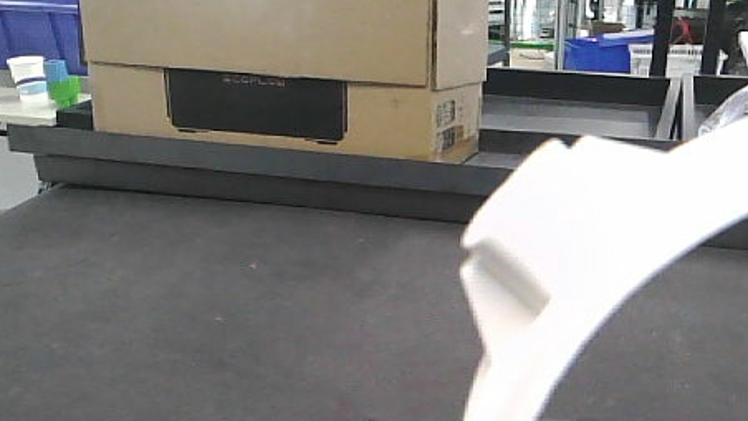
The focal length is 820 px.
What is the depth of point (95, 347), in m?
0.74
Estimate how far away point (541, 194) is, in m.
0.10
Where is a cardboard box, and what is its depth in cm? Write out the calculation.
Location: (240, 53)
Opposite edges: (86, 50), (483, 66)
Size in pixels = √((483 − 86)² + (66 − 50)²) = 397 px
Real size ≈ 50.0 cm
Distance = focal length × real size / size in pixels = 820 × 50.0 / 397 = 103.3 cm
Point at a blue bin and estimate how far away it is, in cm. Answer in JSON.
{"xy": [23, 22], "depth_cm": 184.2}
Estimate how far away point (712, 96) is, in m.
1.72
